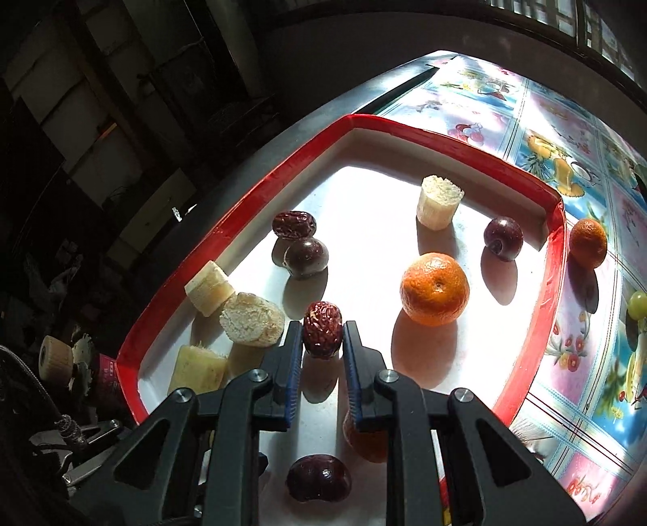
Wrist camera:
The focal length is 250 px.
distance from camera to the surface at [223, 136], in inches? 42.1
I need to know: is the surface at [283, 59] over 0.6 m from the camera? Yes.
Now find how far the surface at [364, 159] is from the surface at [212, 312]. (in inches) 7.0
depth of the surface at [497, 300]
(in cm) 12.0
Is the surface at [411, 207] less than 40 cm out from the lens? Yes.
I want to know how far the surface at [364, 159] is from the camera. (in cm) 20.4
